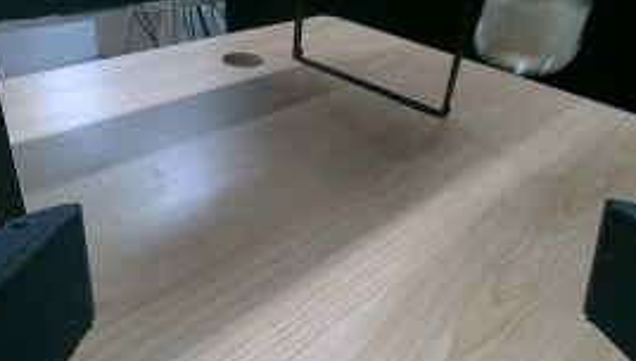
Are the camera and the spot at pixel (x=193, y=184) separated by more than 300 mm? (Y/N)
=> Y.
For the spot at pixel (x=369, y=79) and the spot at pixel (x=65, y=119), whose distance to the camera is larger? Reply in plain English.
=> Looks like the spot at pixel (x=369, y=79).
Determine the distance from the spot at pixel (x=335, y=355) to the spot at pixel (x=238, y=36). No need to be exact. Reply in plain English.
=> About 670 mm, straight-line.
Please report how much more distance separates the camera from the spot at pixel (x=288, y=241) than from the spot at pixel (x=335, y=355). No need to be exact. Reply in plain English.
=> That's about 91 mm.
